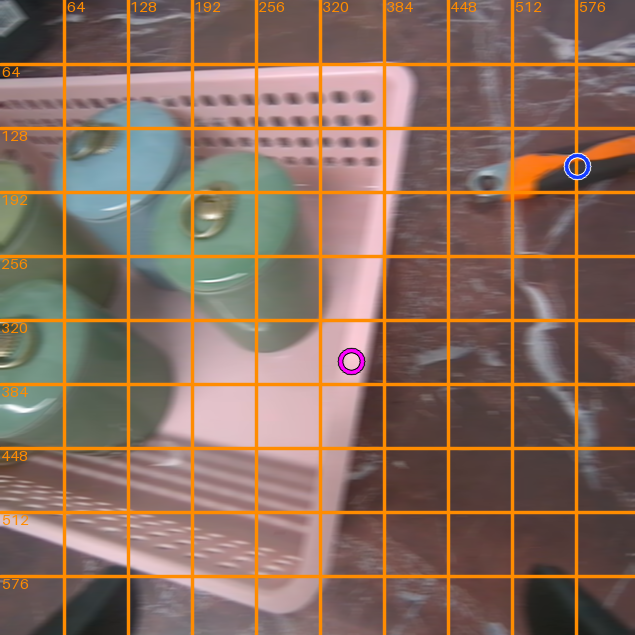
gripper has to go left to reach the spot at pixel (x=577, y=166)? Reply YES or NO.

NO.

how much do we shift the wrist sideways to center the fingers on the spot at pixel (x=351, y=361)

0.8 centimeters to the right.

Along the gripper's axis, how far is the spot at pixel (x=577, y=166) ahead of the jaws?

22.3 centimeters.

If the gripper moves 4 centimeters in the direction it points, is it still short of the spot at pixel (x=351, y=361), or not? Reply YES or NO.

YES.

